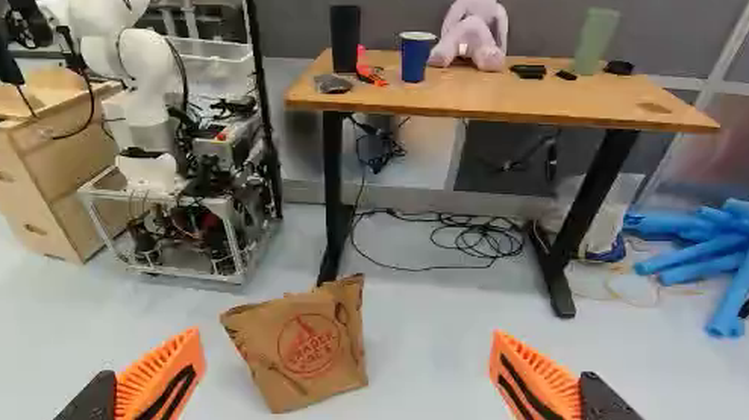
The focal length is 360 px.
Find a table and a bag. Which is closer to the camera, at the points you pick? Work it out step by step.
Table: at (528, 108), depth ≈ 87.1 cm
Bag: at (305, 349), depth ≈ 97.5 cm
Comparison: 87.1 < 97.5
Closer: table
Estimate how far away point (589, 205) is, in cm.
115.0
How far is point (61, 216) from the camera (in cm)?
130.5
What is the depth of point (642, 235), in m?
1.56
